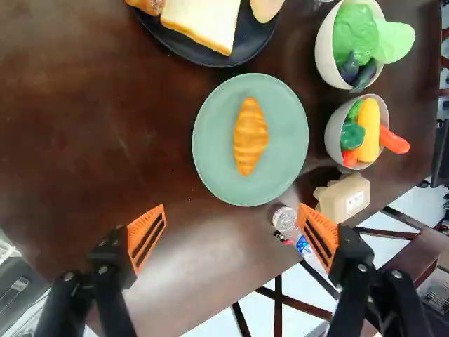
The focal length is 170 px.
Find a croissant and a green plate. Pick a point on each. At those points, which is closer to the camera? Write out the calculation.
Croissant: at (250, 136), depth ≈ 30.0 cm
Green plate: at (278, 168), depth ≈ 38.7 cm
Depths: 30.0 < 38.7
Answer: croissant
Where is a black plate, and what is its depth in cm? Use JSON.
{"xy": [253, 34], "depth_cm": 29.5}
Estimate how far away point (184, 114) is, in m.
0.294
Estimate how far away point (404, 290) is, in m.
0.090
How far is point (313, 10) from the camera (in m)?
0.339
